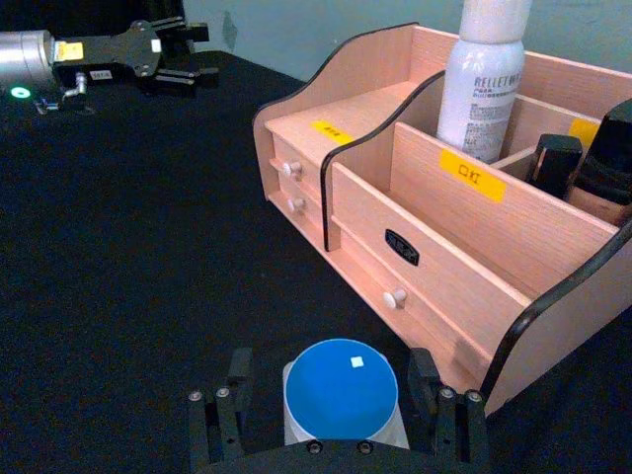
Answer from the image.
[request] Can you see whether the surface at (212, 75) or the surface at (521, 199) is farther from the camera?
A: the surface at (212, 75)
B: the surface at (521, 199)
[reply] A: the surface at (212, 75)
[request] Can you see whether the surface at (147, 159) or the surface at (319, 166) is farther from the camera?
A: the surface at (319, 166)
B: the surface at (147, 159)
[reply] B: the surface at (147, 159)
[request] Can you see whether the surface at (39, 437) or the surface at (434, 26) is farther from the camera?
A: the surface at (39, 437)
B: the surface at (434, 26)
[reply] B: the surface at (434, 26)
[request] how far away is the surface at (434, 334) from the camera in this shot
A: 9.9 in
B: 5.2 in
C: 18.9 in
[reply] A: 9.9 in
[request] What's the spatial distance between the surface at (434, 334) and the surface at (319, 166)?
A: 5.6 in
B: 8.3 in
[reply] A: 5.6 in
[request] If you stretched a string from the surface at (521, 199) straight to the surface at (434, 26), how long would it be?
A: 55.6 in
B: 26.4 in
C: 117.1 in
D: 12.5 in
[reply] D: 12.5 in
